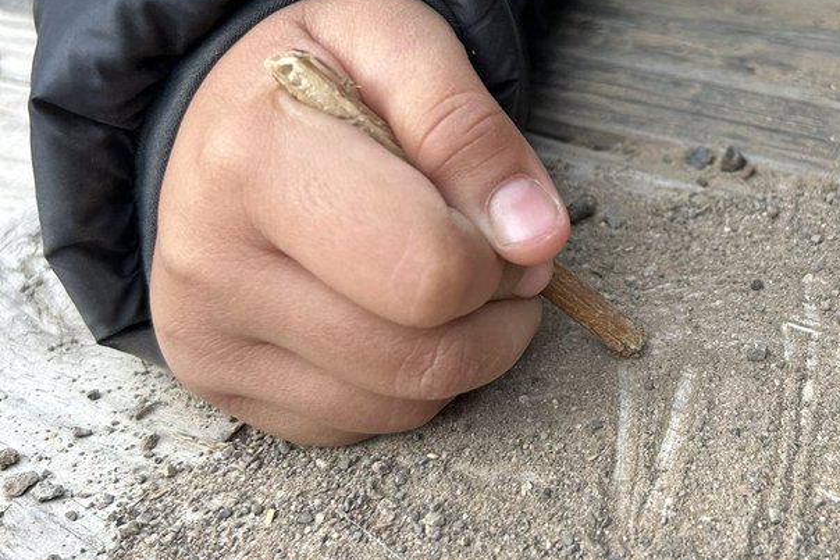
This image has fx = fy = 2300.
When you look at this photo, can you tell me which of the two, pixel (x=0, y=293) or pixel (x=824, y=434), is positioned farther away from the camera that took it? Pixel (x=0, y=293)
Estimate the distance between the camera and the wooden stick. About 31.9 cm
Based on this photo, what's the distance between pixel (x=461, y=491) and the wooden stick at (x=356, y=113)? About 5.4 cm
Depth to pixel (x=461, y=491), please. About 31.7 cm
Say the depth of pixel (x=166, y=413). About 34.0 cm
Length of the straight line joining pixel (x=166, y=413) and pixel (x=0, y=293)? About 4.7 cm
